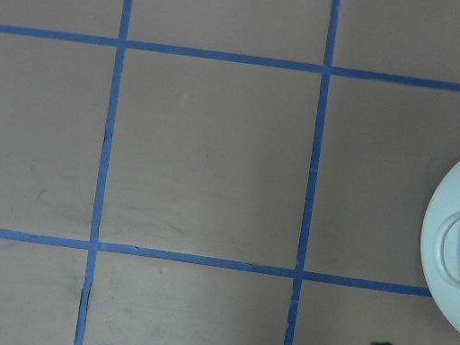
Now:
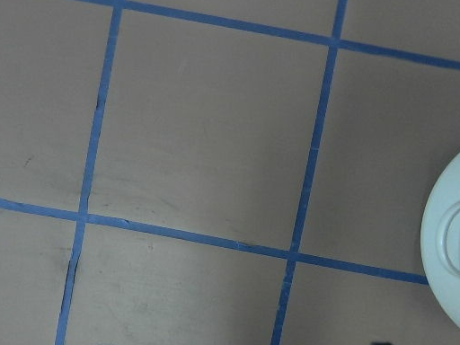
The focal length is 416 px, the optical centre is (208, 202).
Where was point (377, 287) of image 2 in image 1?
[382, 301]
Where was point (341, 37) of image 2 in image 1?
[333, 64]
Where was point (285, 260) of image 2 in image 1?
[291, 279]
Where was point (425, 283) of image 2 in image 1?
[429, 295]
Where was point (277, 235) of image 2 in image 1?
[282, 255]
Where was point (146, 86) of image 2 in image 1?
[151, 118]
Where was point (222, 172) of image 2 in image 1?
[226, 196]
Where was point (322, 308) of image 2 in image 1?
[330, 324]
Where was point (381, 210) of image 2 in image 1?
[381, 226]
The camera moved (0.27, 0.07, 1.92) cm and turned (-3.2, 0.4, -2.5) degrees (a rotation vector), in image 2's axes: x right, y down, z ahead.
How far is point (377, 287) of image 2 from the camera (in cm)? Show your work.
Same point in image 1: (382, 301)
Lens distortion: small
With the camera's turn undone = (382, 301) rotated by (3.2, -0.4, 2.5) degrees = (373, 284)
Parallax in x = 373 - 377 = -4 px, too small to triangulate
Depth by eye ~ 46.3 cm
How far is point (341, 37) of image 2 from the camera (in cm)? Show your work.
Same point in image 1: (333, 64)
Lens distortion: small
With the camera's turn undone = (333, 64) rotated by (3.2, -0.4, 2.5) degrees = (339, 44)
Parallax in y = 44 - 37 = 7 px, too small to triangulate
Depth by eye ~ 45.2 cm
